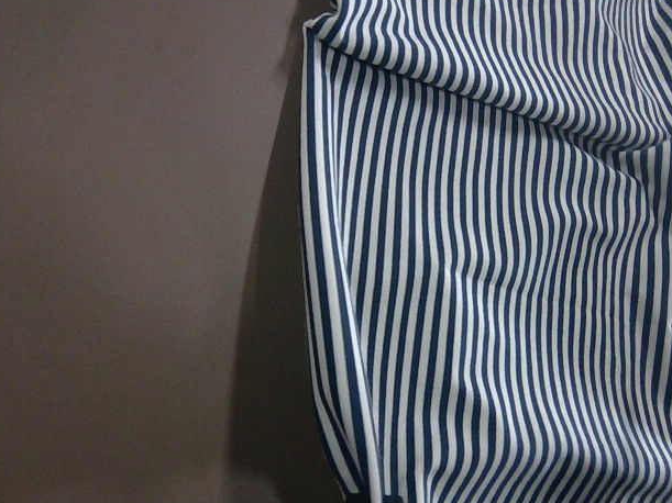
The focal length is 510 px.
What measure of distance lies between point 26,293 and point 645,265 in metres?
0.265

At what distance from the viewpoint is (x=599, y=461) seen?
0.714 feet

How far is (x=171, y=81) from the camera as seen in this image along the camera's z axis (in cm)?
19.3

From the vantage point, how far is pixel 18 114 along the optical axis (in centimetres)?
17.4

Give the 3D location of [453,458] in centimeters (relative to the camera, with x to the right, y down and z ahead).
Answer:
(4.6, 8.0, 19.8)

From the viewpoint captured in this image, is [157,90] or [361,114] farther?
[361,114]

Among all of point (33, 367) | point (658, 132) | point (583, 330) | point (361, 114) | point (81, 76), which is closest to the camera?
point (33, 367)

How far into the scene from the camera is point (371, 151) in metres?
0.215

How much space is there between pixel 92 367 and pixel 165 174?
0.233 ft

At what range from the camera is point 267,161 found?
0.200 m

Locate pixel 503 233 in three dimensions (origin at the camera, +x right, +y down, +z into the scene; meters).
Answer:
(0.074, -0.008, 0.227)

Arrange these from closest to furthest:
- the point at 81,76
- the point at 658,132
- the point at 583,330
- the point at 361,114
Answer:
1. the point at 81,76
2. the point at 361,114
3. the point at 583,330
4. the point at 658,132

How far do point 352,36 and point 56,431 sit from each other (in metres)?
0.179

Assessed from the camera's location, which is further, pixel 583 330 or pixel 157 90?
pixel 583 330

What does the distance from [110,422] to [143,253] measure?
0.057 m

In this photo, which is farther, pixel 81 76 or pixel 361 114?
pixel 361 114

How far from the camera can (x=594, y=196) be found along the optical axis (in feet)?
0.820

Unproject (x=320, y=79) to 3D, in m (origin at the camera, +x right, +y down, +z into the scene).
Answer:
(-0.006, -0.069, 0.206)

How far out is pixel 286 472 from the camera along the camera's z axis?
183mm

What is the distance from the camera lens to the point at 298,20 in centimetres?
21.6

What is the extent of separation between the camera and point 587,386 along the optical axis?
0.760 ft

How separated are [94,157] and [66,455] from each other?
0.325ft

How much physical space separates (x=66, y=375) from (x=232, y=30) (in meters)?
0.142
